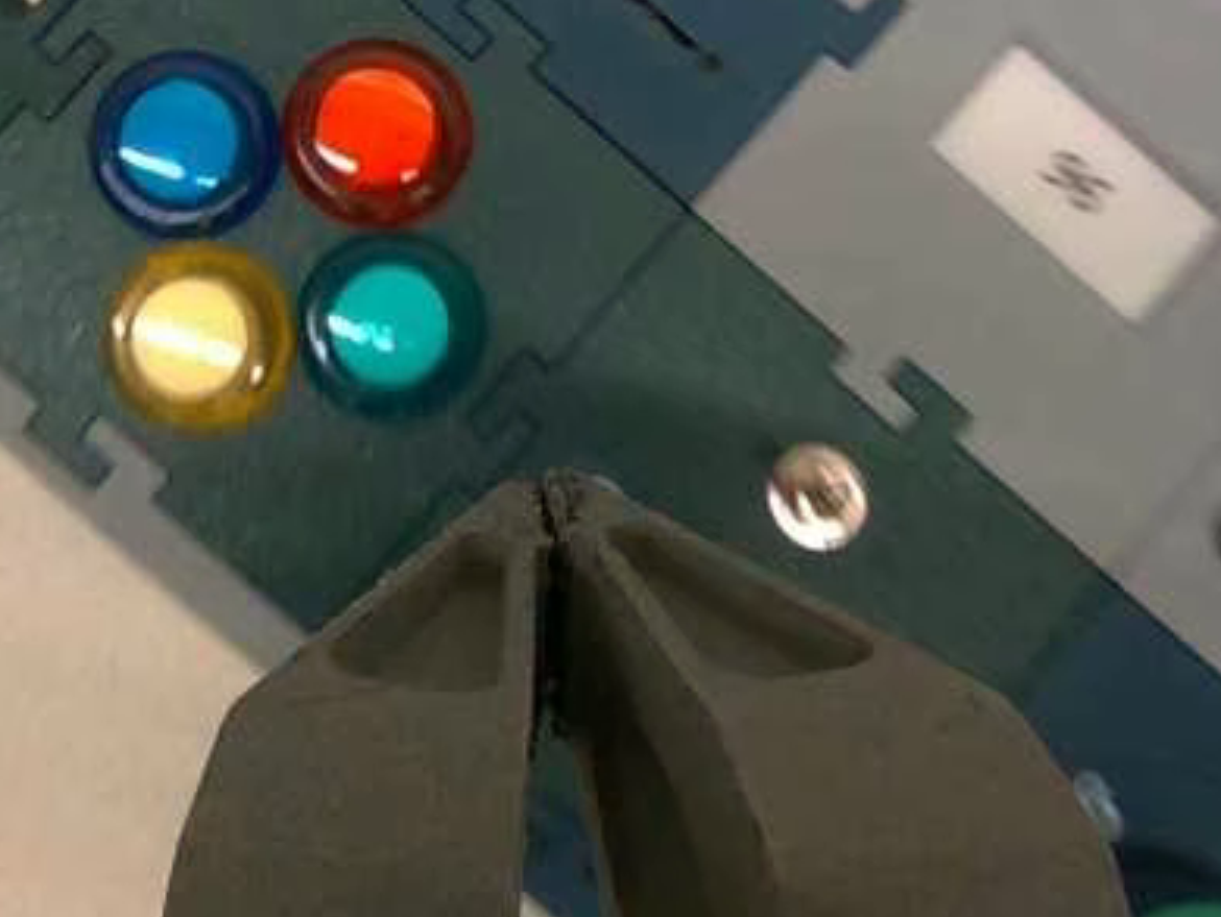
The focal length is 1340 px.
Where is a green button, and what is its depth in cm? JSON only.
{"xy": [389, 327], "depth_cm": 22.5}
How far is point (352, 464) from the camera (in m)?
0.232
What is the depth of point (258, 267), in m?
0.233
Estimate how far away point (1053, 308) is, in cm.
23.8
